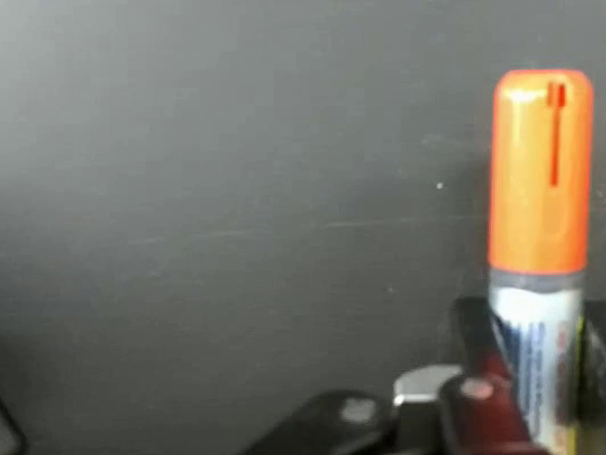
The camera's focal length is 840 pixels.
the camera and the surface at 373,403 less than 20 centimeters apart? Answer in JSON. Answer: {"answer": true}
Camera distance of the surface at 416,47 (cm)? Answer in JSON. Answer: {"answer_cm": 19.7}
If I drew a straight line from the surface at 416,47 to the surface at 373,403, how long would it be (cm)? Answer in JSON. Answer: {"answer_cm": 10.3}
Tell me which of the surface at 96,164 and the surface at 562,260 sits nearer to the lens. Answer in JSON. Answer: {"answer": "surface at 562,260"}
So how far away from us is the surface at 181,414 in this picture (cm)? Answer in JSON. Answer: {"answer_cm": 22.1}
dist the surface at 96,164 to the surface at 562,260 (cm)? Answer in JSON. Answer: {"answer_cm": 11.8}
